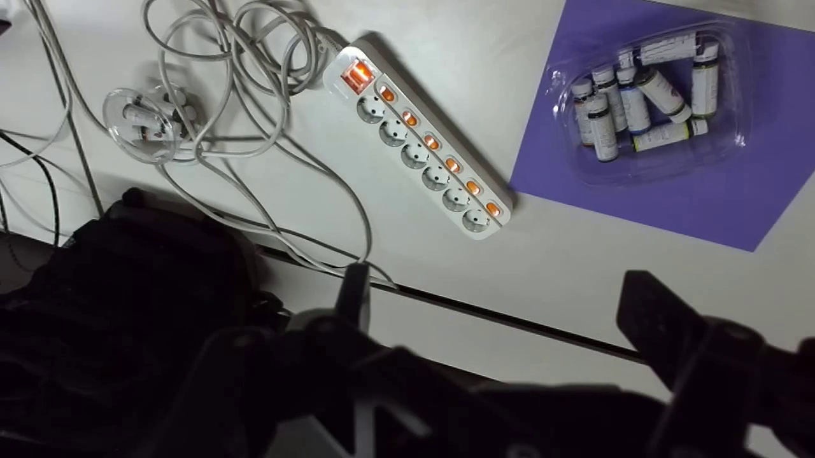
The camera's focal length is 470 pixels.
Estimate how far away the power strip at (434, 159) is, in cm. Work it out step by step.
True size ≈ 31.3 cm
Edges: (338, 54), (498, 229)
Size in the image = √((498 - 338)² + (229 - 54)²) = 237 px
Depth = focal length · true size / size in the image = 470 · 31.3 / 237 = 62.1 cm
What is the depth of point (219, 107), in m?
0.665
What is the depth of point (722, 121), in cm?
53.6
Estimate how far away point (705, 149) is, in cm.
55.9
